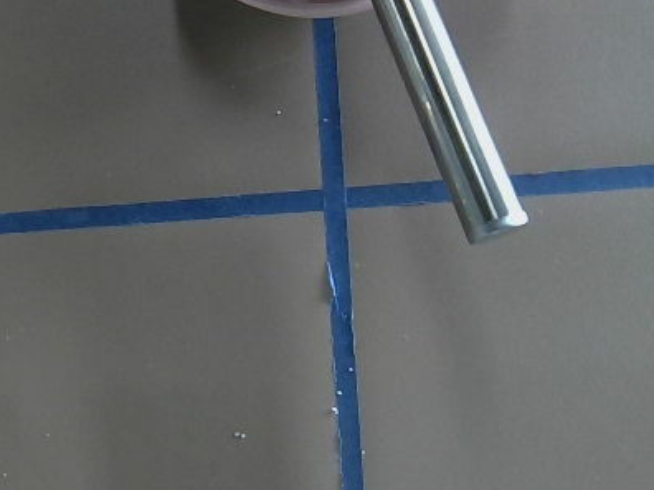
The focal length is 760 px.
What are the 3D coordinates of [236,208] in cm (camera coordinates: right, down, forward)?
(-4.1, -1.7, 35.0)

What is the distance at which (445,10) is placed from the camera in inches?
13.55

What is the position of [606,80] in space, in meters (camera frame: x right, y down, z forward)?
(0.123, -0.073, 0.341)

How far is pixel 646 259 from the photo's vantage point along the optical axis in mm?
341

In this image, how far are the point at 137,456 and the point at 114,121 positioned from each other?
15.7 centimetres

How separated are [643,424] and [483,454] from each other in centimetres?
7.0

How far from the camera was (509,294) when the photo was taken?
34.4 cm

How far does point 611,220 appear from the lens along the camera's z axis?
0.34 metres

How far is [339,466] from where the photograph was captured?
0.35 metres

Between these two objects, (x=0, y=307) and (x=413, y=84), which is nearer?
(x=413, y=84)

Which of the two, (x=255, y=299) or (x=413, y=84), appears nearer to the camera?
(x=413, y=84)

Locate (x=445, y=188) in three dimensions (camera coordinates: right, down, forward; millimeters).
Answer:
(53, -25, 345)

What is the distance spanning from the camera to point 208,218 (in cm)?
35.1

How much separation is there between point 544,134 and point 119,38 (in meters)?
0.20

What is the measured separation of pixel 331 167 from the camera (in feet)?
1.14

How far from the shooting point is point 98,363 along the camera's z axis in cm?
35.4

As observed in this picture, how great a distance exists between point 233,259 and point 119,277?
5.5cm

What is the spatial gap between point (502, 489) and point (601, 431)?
0.05 metres

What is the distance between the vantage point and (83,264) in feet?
1.16
